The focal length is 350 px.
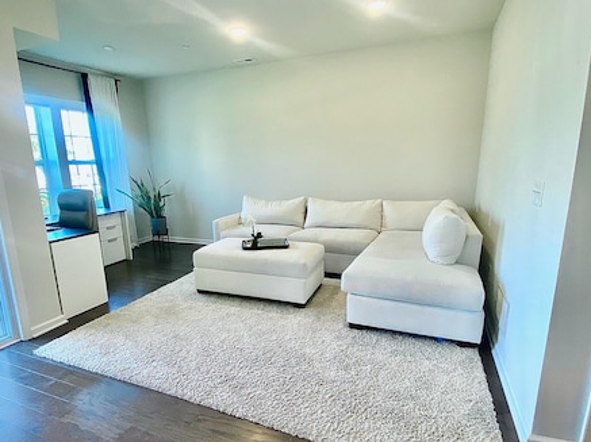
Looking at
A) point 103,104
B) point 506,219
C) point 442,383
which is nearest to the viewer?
point 442,383

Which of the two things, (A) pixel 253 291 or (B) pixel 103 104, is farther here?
(B) pixel 103 104

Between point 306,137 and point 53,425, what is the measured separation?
4.07 m

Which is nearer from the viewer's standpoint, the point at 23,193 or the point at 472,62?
the point at 23,193

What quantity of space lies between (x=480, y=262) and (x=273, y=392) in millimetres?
2441

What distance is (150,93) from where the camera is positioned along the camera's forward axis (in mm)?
5525

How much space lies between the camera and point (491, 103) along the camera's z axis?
367 centimetres

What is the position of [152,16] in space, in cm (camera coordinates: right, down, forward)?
(-126, -176, 311)

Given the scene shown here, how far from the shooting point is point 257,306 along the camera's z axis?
323 cm

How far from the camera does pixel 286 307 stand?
3.20m

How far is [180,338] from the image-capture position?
8.58 feet

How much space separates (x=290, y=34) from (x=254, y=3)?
857 millimetres

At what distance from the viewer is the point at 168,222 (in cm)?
580

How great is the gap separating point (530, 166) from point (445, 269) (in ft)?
3.03

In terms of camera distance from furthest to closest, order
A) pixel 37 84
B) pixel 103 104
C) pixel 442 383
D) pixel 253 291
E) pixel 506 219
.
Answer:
pixel 103 104, pixel 37 84, pixel 253 291, pixel 506 219, pixel 442 383

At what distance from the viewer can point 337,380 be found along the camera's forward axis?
2127 millimetres

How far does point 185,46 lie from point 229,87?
3.77 ft

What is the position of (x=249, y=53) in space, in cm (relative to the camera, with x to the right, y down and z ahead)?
(-58, -200, 438)

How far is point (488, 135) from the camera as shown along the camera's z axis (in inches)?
144

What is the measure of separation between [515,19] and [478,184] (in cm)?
180

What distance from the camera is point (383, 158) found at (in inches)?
180

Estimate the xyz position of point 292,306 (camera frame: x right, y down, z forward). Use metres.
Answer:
(-0.04, 0.80, 3.22)

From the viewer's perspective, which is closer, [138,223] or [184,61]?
[184,61]
